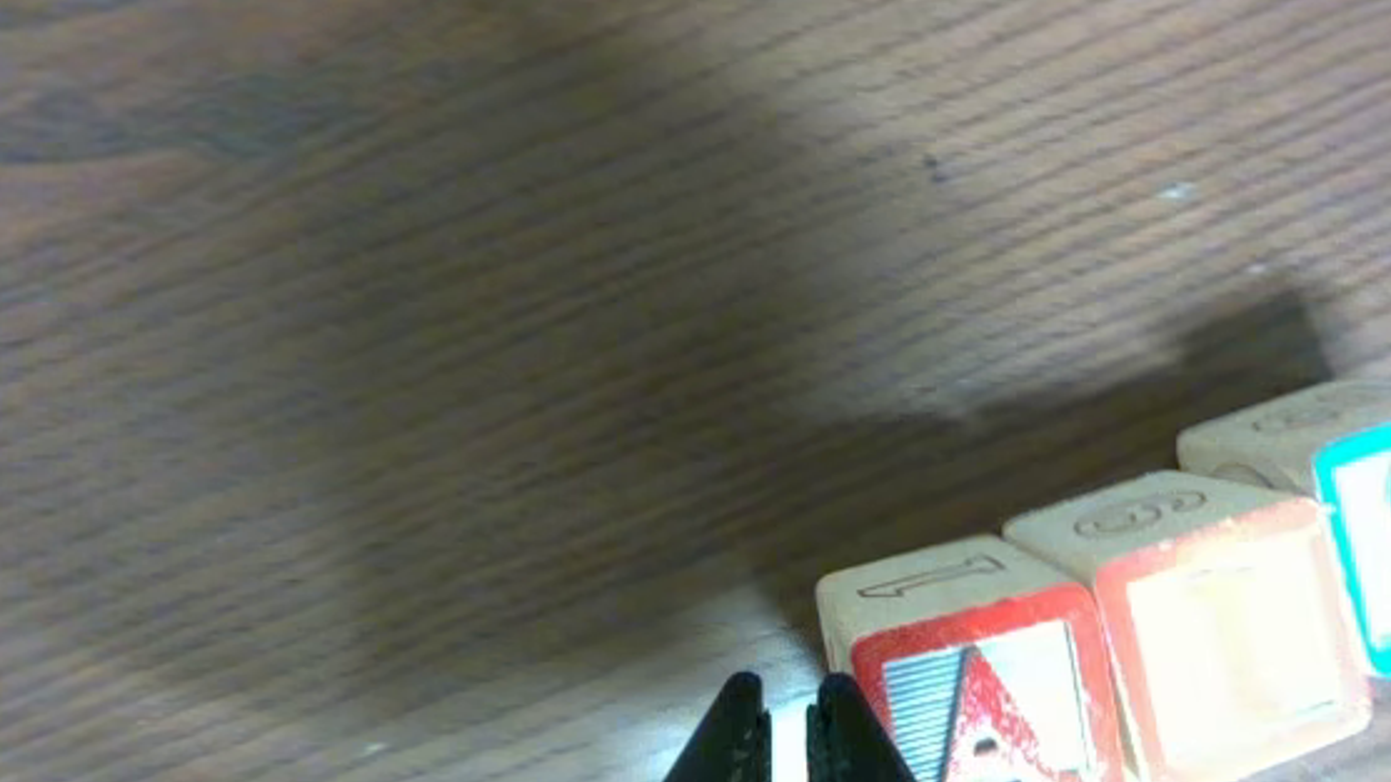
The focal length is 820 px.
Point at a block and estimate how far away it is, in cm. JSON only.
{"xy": [1202, 553], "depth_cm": 9.5}
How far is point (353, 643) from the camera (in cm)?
11.6
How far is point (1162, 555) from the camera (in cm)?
9.5
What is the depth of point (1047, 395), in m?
0.124
